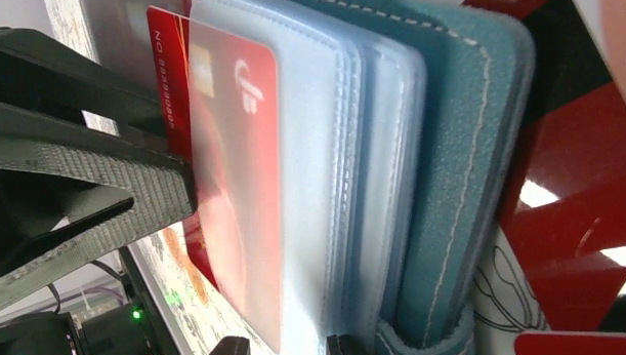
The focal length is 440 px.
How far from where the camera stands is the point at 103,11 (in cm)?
14.2

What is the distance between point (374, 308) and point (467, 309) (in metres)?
0.016

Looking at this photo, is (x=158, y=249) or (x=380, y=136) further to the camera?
(x=158, y=249)

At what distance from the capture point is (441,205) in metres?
0.067

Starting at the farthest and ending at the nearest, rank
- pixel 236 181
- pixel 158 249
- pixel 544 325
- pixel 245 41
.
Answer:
pixel 158 249 > pixel 236 181 > pixel 245 41 > pixel 544 325

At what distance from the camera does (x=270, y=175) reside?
0.298 feet

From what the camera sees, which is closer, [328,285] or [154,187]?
[328,285]

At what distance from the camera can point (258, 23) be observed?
0.261 feet

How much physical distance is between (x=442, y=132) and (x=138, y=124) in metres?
0.098

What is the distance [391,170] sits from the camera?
67 millimetres

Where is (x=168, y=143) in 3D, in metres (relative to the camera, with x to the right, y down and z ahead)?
(-0.043, -0.010, 0.129)

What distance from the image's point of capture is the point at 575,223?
54mm

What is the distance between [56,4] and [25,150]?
36.5 centimetres

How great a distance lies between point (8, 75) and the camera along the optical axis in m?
0.130

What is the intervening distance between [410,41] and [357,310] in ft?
0.161

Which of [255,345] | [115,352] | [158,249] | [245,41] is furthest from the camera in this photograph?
[115,352]

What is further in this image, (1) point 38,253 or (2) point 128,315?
(2) point 128,315

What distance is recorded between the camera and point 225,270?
0.127m

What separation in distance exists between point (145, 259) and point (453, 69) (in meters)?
0.402

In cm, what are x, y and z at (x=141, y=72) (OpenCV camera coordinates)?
(-5.4, -3.3, 13.7)

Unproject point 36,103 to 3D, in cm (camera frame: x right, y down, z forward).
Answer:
(-8.8, -2.4, 13.5)

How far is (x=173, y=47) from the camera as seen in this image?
0.107m

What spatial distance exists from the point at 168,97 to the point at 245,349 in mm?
70
